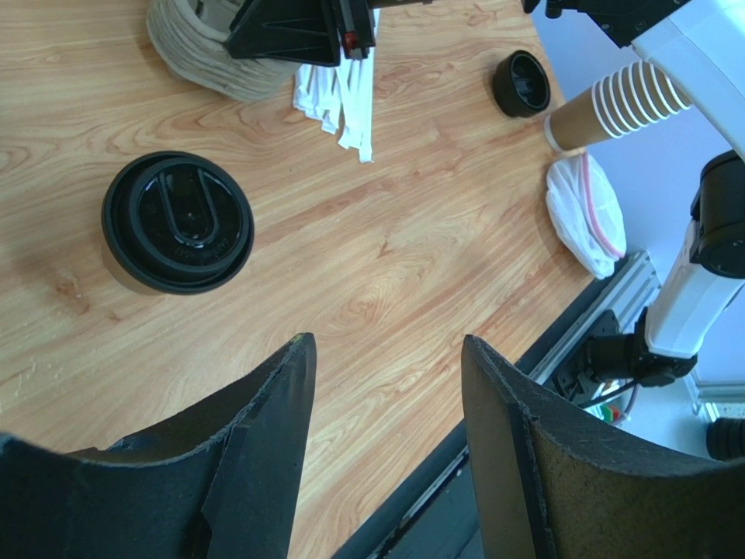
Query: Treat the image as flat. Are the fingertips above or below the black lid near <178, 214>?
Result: The fingertips appear below the black lid near <178, 214> in the image.
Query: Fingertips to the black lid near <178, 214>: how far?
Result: The gap is 0.201 m.
